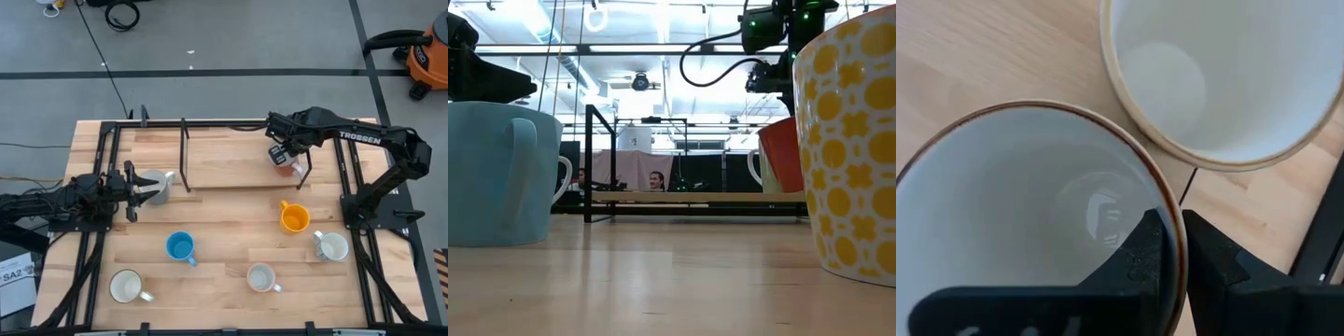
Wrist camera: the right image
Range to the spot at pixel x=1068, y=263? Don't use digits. Fifteen centimetres
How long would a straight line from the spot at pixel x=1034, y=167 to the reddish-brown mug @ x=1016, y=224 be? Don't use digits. Three centimetres
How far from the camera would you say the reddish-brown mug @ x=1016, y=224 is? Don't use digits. Fourteen centimetres
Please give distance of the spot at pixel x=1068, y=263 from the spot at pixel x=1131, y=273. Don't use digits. Ten centimetres
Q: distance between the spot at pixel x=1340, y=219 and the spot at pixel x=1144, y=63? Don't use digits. Twenty-five centimetres
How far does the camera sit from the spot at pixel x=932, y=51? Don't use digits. Twenty-one centimetres
